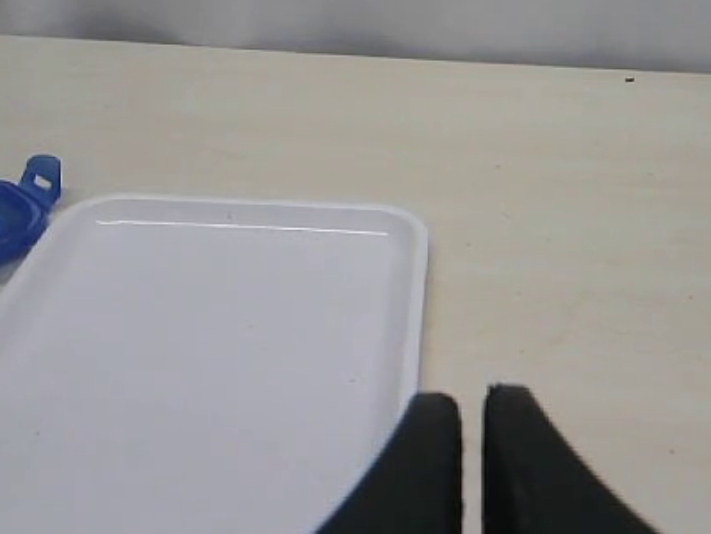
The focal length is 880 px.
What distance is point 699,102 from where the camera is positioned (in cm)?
66.8

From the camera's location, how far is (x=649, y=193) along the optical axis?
55.7cm

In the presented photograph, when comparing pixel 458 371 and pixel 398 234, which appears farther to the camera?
pixel 398 234

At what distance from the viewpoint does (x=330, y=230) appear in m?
0.520

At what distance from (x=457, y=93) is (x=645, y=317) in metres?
0.289

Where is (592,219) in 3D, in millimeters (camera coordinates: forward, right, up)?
(532, 146, 29)

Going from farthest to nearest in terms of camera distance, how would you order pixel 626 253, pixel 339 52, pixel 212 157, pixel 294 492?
pixel 339 52
pixel 212 157
pixel 626 253
pixel 294 492

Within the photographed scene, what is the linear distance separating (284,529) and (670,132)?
0.427 m

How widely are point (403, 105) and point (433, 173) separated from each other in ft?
0.337

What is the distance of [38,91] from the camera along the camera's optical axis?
68.0 centimetres

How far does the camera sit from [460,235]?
518 mm

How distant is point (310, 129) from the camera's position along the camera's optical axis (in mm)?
631

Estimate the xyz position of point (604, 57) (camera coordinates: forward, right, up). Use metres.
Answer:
(0.711, 0.206, 0.173)

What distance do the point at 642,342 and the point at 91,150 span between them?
379 millimetres

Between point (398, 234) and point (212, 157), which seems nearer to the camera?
point (398, 234)

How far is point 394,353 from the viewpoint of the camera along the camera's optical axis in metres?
0.433

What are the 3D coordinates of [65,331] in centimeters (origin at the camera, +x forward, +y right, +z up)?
(45.1, -14.2, -3.2)

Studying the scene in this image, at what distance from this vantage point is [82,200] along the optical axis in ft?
1.805

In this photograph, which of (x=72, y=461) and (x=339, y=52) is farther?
(x=339, y=52)

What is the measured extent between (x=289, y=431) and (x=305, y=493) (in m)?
0.036

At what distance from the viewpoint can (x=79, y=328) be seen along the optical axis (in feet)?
1.483

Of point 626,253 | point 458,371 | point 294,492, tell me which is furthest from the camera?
point 626,253

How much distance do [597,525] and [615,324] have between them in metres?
0.390
